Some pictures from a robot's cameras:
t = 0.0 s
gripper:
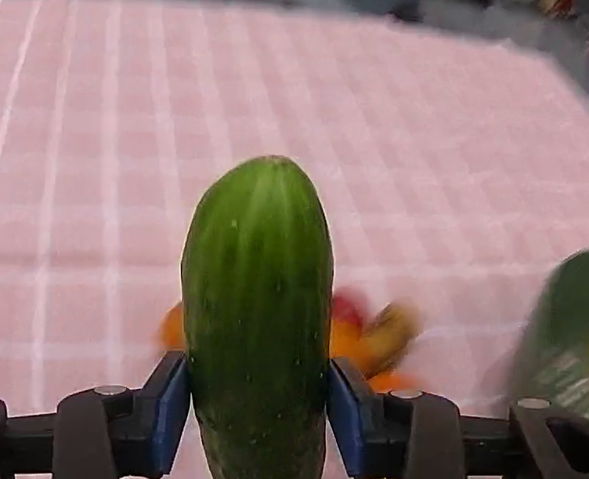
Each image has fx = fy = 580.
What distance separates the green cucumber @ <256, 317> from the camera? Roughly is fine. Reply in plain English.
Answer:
4 inches, roughly.
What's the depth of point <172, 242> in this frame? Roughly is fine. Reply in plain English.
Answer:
Close to 13 inches.
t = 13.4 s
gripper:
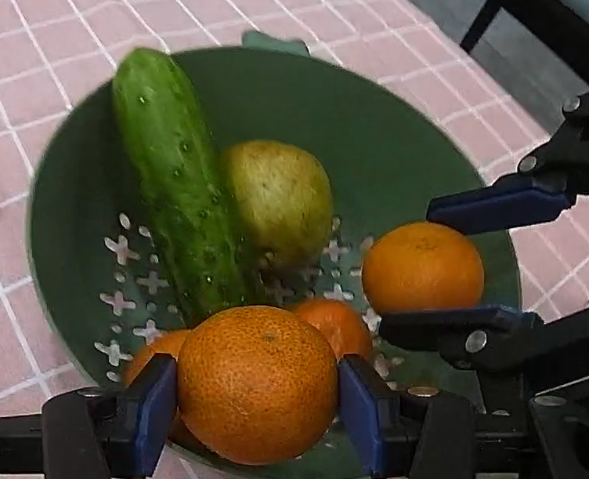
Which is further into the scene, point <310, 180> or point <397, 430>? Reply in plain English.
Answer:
The farther one is point <310, 180>.
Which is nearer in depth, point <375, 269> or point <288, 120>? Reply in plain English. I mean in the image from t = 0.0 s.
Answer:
Point <375, 269>, I think.
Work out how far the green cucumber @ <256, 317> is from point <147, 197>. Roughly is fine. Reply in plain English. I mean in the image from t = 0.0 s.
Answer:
Looks like 10 inches.
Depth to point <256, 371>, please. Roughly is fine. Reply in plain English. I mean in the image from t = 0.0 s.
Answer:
It's about 5 inches away.
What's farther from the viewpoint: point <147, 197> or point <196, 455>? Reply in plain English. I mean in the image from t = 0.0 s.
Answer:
Point <147, 197> is the more distant one.
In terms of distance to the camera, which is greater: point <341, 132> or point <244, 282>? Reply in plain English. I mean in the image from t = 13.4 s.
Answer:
The farther one is point <341, 132>.
